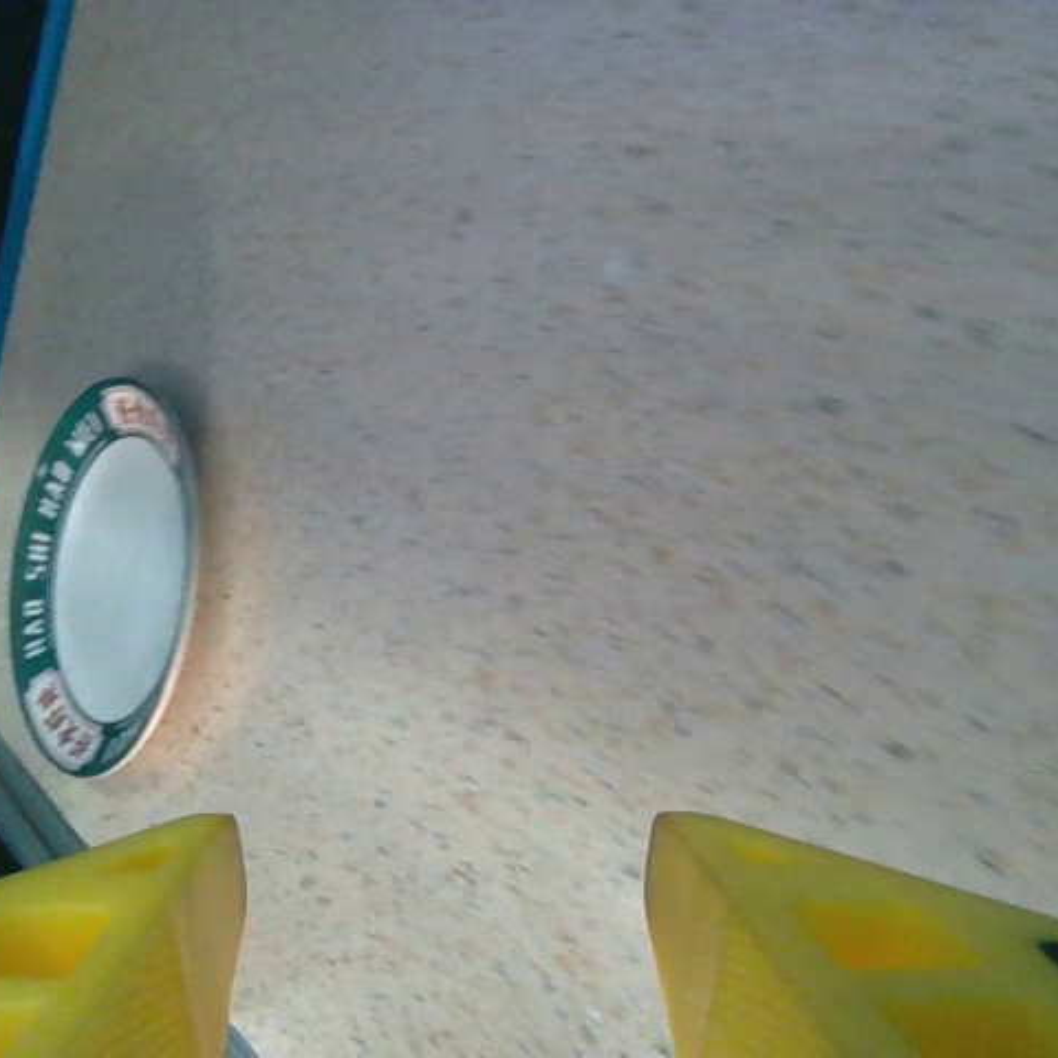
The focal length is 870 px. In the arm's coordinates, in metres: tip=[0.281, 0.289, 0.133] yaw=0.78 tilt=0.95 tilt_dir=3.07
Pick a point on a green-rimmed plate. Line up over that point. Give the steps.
Green-rimmed plate: at (111, 578)
Where the gripper would land: (839, 784)
Error right in the picture: about -0.319 m
Error up in the picture: about 0.078 m
Picture right, in the arm's axes = (cos(yaw), sin(yaw)) = (cos(0.78), sin(0.78)) = (0.711, 0.703)
Picture up, in the arm's axes = (-sin(yaw), cos(yaw)) = (-0.703, 0.711)
Move = error right * picture right + error up * picture up = -0.319 * (0.711, 0.703) + 0.078 * (-0.703, 0.711) = (-0.282, -0.169) m
New position = tip + move = (0.281, 0.289) + (-0.282, -0.169) = (-0.001, 0.120) m
Distance to move = sqrt((-0.282)^2 + (-0.169)^2) = 0.329 m
Lined up already (within 0.02 m)? 0.329 >= 0.02, so no
